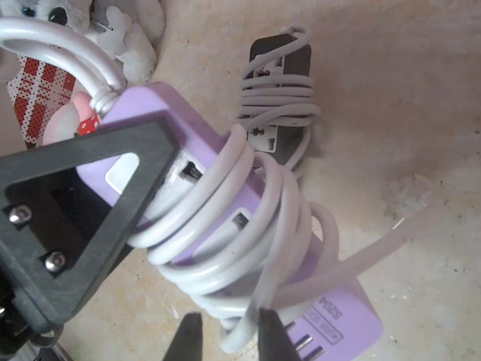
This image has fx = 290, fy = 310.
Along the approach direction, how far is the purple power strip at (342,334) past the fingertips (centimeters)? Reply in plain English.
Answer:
Along the tool axis, the purple power strip at (342,334) sits beyond the tool tip by 2.8 centimeters.
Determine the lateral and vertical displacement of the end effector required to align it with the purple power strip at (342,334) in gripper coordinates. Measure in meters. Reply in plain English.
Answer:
Aligning the claw with the purple power strip at (342,334) in the gripper's own frame takes 0.054 meters to the right and 0.037 meters down.
